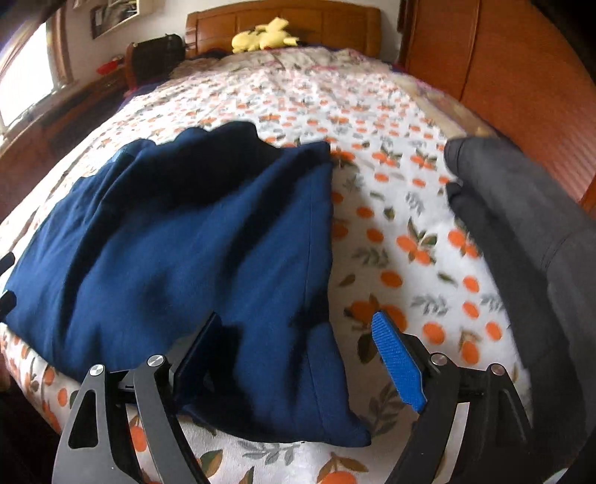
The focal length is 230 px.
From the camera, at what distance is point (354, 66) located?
0.911 meters

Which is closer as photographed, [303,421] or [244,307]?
[303,421]

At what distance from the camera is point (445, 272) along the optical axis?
0.187 meters

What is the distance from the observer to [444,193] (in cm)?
25.8

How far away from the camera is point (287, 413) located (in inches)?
3.33

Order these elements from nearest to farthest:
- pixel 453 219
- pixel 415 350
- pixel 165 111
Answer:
pixel 415 350 < pixel 453 219 < pixel 165 111

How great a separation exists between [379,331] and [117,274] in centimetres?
18.7

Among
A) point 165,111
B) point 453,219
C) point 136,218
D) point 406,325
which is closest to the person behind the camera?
point 406,325

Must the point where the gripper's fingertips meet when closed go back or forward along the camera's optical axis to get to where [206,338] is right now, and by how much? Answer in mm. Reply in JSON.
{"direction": "back", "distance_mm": 37}

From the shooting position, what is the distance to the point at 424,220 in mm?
232

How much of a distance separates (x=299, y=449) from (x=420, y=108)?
0.637m

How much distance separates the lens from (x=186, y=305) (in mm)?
127

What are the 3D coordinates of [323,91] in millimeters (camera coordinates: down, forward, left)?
(-456, 524, -70)

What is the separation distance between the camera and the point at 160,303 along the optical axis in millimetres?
125

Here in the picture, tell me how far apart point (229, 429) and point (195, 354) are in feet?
0.150

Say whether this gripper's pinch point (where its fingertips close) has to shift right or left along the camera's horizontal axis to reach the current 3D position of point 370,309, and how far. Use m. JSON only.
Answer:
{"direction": "right", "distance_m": 0.051}

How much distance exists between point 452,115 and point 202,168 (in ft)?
1.863

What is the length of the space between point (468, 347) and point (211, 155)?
0.948ft

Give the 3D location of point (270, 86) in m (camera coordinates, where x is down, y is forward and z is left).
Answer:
(-0.515, 0.566, 0.085)

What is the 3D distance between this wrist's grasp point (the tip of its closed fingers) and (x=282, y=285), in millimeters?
21

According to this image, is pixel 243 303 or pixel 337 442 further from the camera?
pixel 243 303

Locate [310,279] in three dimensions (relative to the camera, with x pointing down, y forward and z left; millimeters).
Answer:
(15, 133, -7)

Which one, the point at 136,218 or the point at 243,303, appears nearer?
the point at 243,303

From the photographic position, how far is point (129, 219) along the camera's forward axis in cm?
17.2

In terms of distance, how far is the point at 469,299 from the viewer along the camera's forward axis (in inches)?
6.44

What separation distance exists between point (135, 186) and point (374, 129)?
0.397 metres

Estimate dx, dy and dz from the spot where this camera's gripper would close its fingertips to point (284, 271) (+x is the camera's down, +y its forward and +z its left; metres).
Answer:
(-0.025, 0.009, 0.009)
